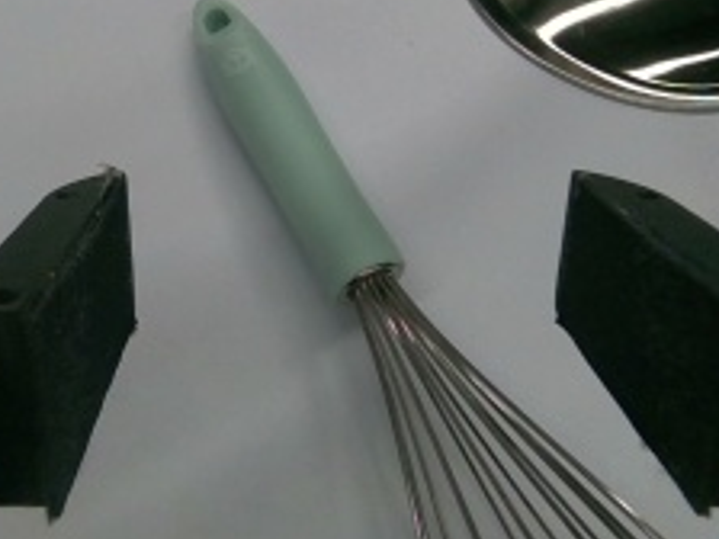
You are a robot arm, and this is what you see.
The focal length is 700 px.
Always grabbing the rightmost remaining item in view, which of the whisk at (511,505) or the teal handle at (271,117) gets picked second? The teal handle
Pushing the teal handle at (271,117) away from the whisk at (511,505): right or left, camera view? Left
